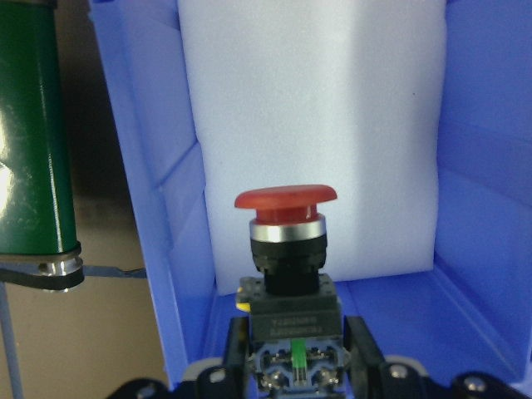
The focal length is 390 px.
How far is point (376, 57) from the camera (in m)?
0.26
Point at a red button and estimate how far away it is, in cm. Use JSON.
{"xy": [285, 204], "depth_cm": 14.3}
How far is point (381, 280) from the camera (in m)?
0.31
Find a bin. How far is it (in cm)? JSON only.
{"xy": [459, 316], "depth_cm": 26.4}
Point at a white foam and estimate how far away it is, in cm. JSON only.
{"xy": [312, 91], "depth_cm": 26.4}
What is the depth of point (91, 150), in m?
0.30
